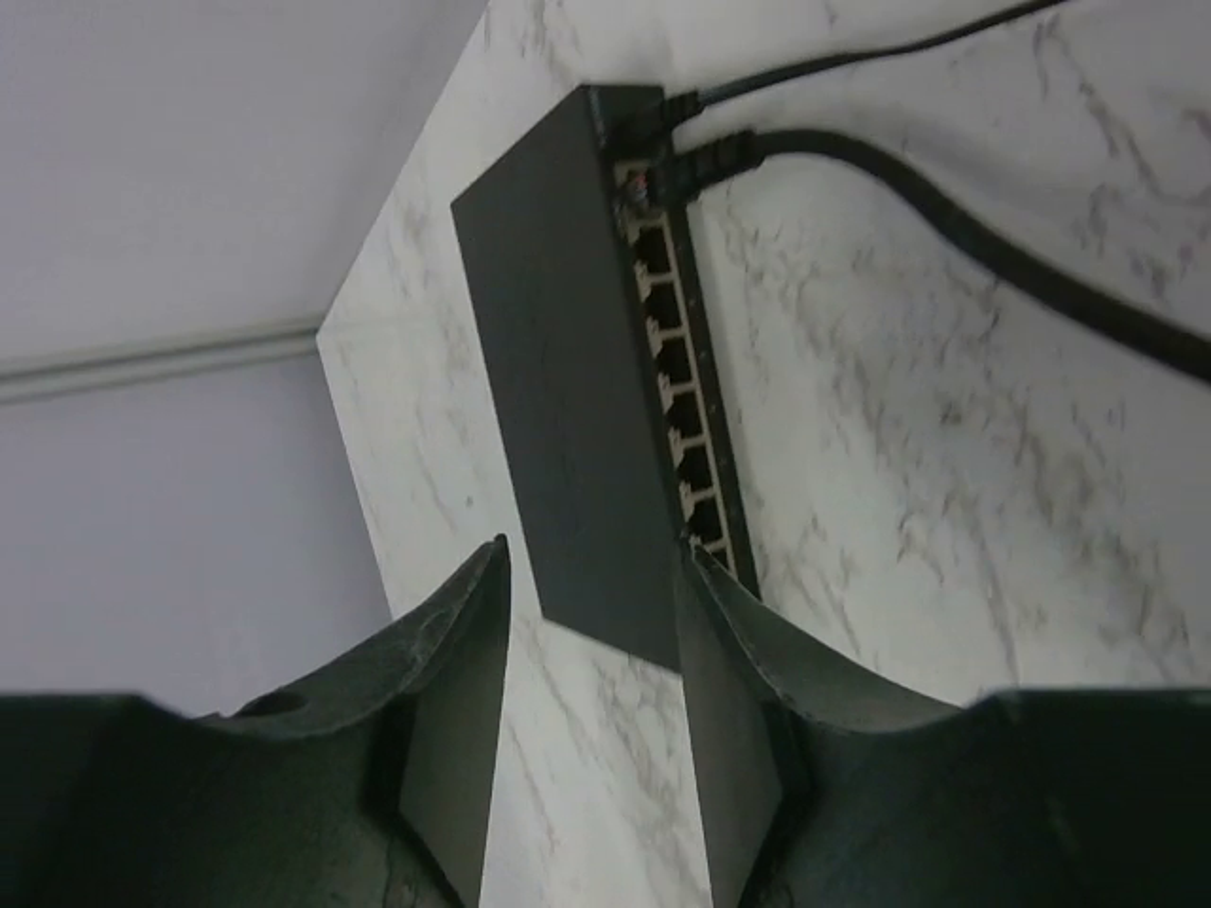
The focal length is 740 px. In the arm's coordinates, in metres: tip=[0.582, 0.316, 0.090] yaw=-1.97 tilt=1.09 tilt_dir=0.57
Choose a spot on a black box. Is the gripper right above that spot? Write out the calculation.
Black box: pixel (587, 294)
Spot straight below the gripper: (816, 492)
Gap right in the picture ≈ -0.064 m
Gap up in the picture ≈ 0.044 m
Picture right, in the arm's axes = (cos(yaw), sin(yaw)) = (cos(-1.97), sin(-1.97)) = (-0.389, -0.921)
Picture up, in the arm's axes = (-sin(yaw), cos(yaw)) = (0.921, -0.389)
Move = gap right × picture right + gap up × picture up = -0.064 × (-0.389, -0.921) + 0.044 × (0.921, -0.389) = (0.065, 0.042) m
Goal = tip + move = (0.582, 0.316) + (0.065, 0.042) = (0.647, 0.358) m
Length of the move = √(0.065² + 0.042²) = 0.077 m
Lined up (within 0.02 m)? 0.077 ≥ 0.02, so no
